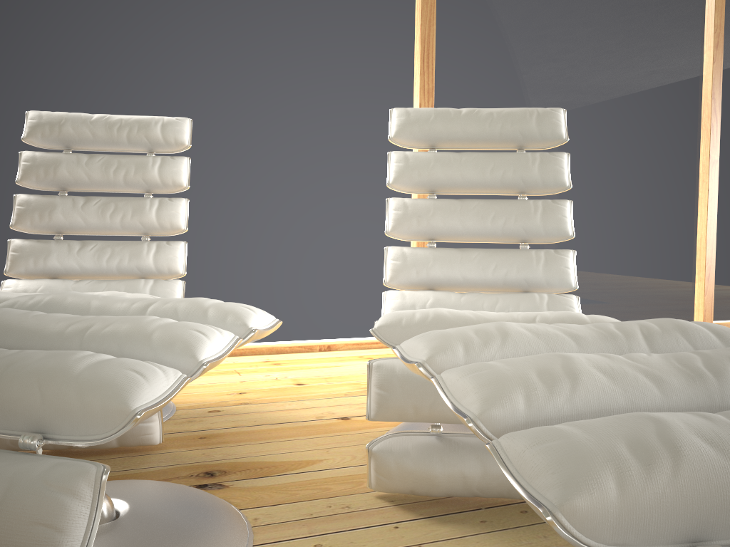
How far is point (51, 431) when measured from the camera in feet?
2.58

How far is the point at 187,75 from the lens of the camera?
8.82 feet

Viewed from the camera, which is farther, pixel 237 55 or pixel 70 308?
pixel 237 55

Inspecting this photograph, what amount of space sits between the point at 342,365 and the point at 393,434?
52.7 inches

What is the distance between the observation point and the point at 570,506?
0.50m

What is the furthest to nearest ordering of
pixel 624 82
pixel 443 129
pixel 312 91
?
pixel 624 82, pixel 312 91, pixel 443 129

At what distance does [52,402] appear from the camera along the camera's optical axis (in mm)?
784

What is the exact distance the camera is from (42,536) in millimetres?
655

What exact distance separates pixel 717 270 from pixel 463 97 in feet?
6.42

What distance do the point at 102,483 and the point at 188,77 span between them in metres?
2.29

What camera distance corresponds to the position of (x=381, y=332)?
1.35 metres

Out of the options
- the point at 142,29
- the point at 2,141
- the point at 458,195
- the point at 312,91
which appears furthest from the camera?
the point at 458,195

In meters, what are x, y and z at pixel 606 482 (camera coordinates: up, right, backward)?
(-0.19, 0.20, -0.52)

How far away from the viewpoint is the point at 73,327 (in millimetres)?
986

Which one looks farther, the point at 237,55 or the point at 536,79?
the point at 536,79

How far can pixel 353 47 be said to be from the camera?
294cm

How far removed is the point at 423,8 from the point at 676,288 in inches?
85.7

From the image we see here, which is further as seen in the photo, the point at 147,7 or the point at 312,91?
the point at 312,91

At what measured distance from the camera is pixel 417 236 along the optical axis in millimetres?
1930

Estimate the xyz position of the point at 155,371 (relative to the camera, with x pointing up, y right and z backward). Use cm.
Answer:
(-15, -27, -82)

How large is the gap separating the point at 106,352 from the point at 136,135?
1467 mm

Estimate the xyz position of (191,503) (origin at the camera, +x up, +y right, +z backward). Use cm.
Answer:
(-47, -32, -118)

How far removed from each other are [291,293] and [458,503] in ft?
5.55
